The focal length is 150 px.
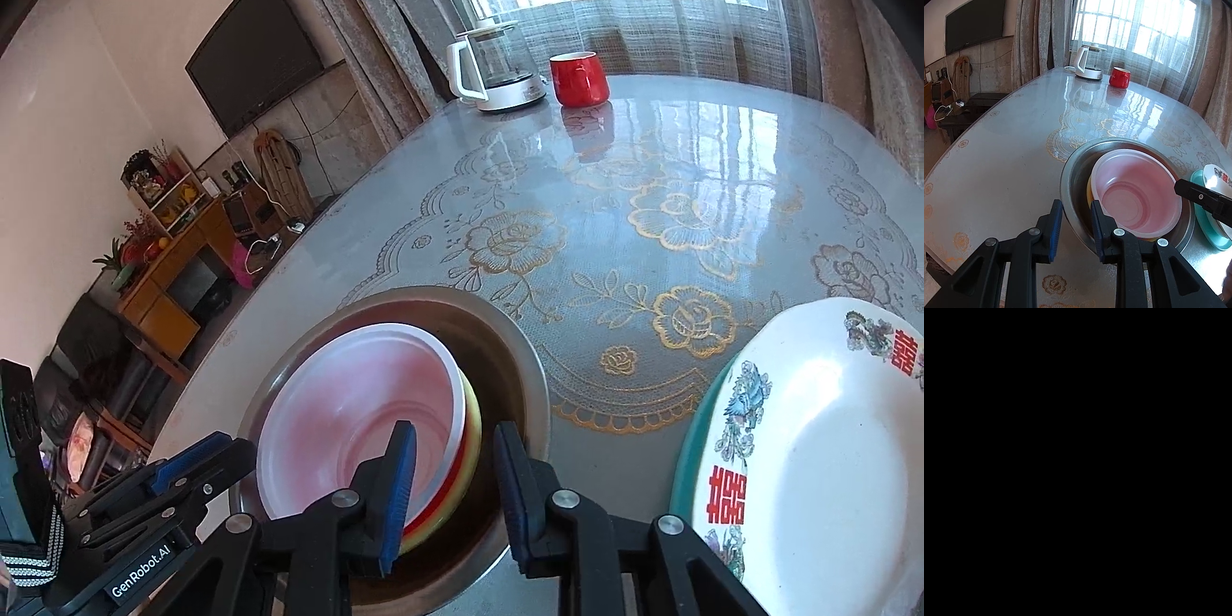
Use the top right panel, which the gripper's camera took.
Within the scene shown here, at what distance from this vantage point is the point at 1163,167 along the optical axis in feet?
0.56

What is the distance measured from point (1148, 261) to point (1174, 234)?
0.10 meters

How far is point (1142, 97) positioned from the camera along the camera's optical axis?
0.57 metres

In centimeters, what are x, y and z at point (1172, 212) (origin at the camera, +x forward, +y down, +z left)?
(13.6, 6.7, -11.4)

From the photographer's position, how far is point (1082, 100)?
1.401 ft

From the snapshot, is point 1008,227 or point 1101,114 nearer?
point 1008,227

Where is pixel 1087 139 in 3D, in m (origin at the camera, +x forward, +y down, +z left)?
(0.286, -0.029, -0.019)

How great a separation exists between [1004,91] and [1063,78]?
1.03m

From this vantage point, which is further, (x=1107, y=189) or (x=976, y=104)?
(x=976, y=104)

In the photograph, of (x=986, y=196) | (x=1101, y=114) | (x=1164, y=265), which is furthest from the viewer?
(x=1101, y=114)

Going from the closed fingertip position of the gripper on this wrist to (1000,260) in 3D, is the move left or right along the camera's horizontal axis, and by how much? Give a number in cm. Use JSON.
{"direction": "left", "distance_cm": 4.2}

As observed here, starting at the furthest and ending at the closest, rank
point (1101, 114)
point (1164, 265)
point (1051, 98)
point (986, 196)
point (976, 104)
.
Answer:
point (976, 104)
point (1051, 98)
point (1101, 114)
point (986, 196)
point (1164, 265)

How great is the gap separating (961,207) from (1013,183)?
3.60 inches

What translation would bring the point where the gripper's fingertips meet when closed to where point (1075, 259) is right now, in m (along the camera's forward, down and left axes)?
(0.004, 0.073, 0.000)

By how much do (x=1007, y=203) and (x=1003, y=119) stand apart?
0.22 m

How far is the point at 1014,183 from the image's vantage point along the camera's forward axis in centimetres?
19.1

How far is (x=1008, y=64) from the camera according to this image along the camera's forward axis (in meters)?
1.08

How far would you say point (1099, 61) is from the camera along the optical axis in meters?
0.93

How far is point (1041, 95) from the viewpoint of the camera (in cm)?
42.4

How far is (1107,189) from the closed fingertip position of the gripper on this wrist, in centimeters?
7.4

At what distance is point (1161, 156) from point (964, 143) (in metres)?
0.36

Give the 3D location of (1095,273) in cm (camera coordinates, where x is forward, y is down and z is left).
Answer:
(12.1, 13.2, -2.1)

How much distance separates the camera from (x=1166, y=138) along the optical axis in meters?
0.35

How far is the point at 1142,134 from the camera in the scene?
339 millimetres

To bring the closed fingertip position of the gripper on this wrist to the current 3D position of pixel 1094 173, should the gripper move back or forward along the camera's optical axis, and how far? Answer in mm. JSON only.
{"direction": "forward", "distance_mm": 24}

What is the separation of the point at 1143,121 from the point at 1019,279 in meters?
0.45

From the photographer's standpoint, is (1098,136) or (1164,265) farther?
(1098,136)
